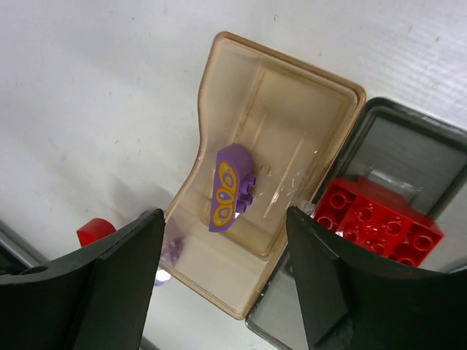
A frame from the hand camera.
For someone behind the camera facing the same way, is the red block near (376, 219) on their left-hand side?
no
Suppose the red block near (376, 219) and the purple brick near (230, 188) swapped positions. From the camera's view, which side of the purple brick near (230, 188) would the red block near (376, 219) sit on, left or right?
left
Does the right side of the frame lie nearer to the grey bin near (408, 153) than the left side does?
yes
Which vertical edge of the frame is not the closest one to the grey bin near (408, 153), right or left?
left
